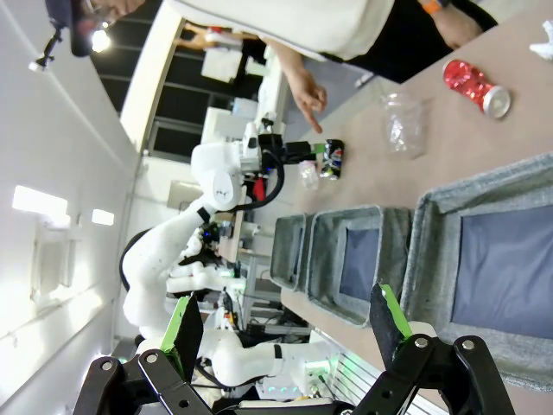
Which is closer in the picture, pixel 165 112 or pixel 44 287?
pixel 44 287

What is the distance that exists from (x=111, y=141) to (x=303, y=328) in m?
3.466

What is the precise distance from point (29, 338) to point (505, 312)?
3.042 meters

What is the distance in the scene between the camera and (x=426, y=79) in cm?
53.5

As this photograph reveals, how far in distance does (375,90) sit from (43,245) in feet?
10.732

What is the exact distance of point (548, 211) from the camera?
10.59 inches

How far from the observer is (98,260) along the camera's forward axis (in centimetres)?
391.7

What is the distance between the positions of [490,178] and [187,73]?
661.1cm

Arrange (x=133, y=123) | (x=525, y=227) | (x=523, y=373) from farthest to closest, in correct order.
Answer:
1. (x=133, y=123)
2. (x=525, y=227)
3. (x=523, y=373)

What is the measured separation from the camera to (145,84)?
5590mm

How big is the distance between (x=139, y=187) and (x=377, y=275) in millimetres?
5643

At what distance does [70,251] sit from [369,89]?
3446 millimetres

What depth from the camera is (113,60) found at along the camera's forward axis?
542.9 centimetres

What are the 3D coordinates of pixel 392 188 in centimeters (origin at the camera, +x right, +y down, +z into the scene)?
(24.2, -5.3, 61.9)

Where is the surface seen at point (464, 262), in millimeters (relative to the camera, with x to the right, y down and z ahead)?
(271, 68, 394)

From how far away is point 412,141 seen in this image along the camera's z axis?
0.546 meters

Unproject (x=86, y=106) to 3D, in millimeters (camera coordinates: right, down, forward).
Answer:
(-2060, -1183, 2890)

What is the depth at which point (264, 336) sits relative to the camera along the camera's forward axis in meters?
2.520

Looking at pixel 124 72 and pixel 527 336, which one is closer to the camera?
pixel 527 336

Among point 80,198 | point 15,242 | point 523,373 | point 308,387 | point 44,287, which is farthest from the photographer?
point 80,198

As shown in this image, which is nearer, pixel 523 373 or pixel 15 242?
pixel 523 373

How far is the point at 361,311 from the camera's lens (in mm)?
632

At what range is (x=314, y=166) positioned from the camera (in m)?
1.027
